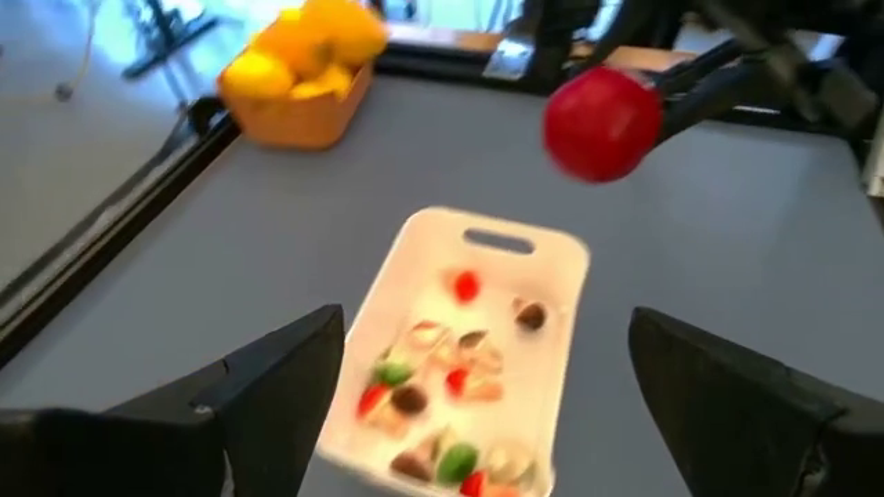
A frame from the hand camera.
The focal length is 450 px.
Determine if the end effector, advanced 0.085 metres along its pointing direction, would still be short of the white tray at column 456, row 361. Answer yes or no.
Yes
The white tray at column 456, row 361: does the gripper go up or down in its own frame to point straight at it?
Down
